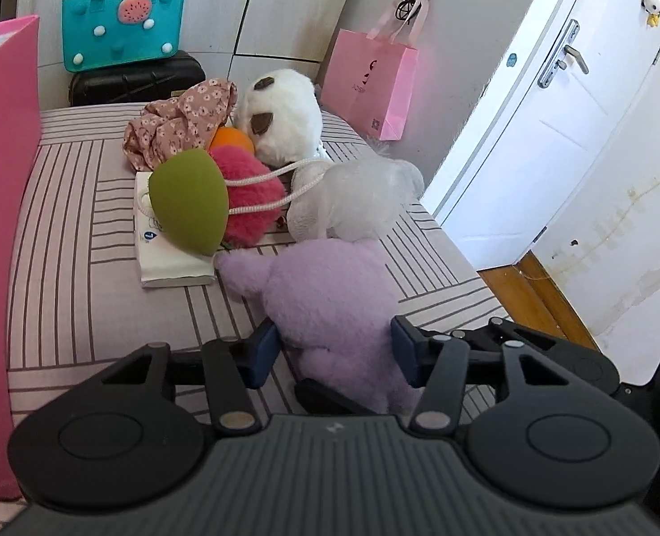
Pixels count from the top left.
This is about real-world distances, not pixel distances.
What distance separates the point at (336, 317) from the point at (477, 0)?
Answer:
81.5 cm
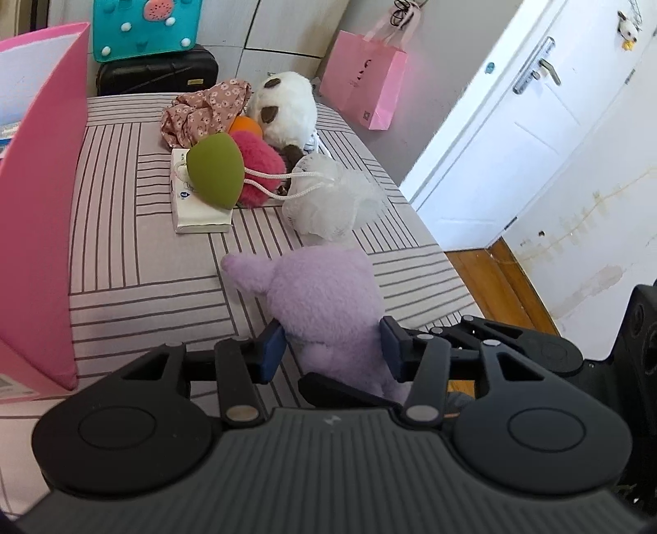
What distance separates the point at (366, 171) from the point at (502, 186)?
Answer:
101.2 cm
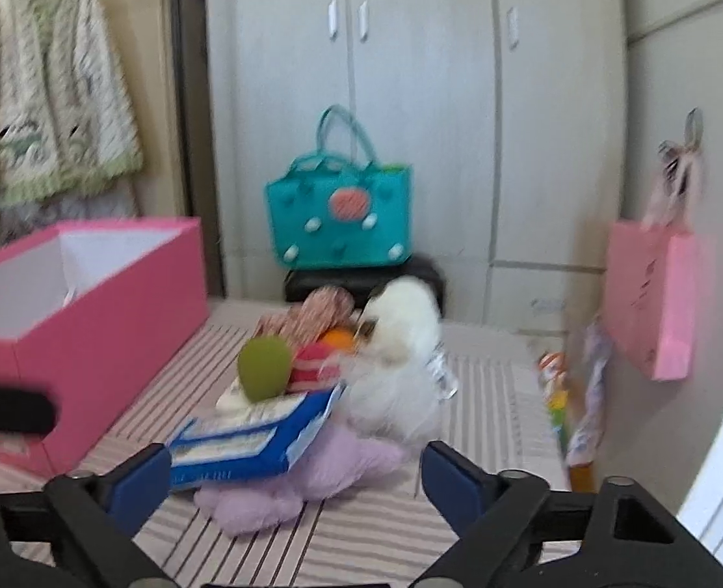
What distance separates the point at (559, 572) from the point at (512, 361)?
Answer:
42.2 cm
